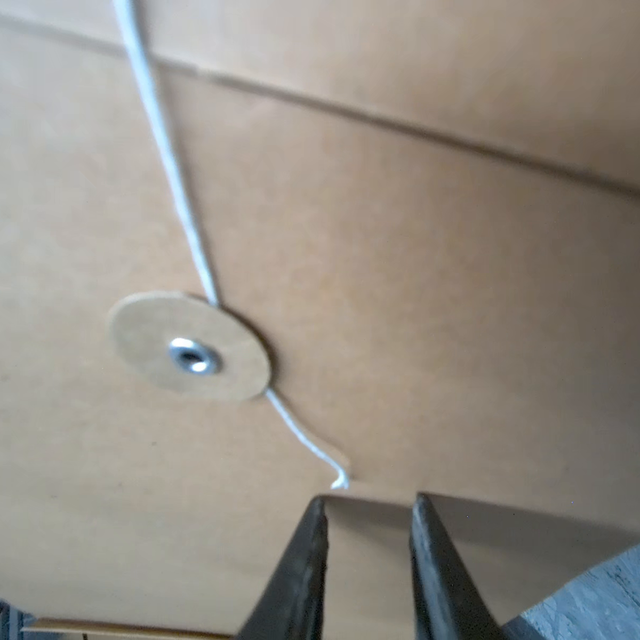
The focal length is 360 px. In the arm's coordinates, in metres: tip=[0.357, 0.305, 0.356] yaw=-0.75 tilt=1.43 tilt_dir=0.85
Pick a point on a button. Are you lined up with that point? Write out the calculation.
Button: at (191, 355)
Where the gripper would land if it went straight down: (373, 517)
Offset right in the picture: about -0.023 m
Offset up in the picture: about 0.002 m
Picture right, in the arm's axes = (cos(yaw), sin(yaw)) = (cos(-0.75), sin(-0.75)) = (0.732, -0.682)
Picture up, in the arm's axes = (-sin(yaw), cos(yaw)) = (0.682, 0.732)
Move = offset right * picture right + offset up * picture up = -0.023 * (0.732, -0.682) + 0.002 * (0.682, 0.732) = (-0.015, 0.017) m
Goal = tip + move = (0.357, 0.305) + (-0.015, 0.017) = (0.342, 0.322) m
Distance to move = sqrt((-0.015)^2 + 0.017^2) = 0.023 m
Lined up (within 0.02 m)? 0.023 >= 0.02, so no
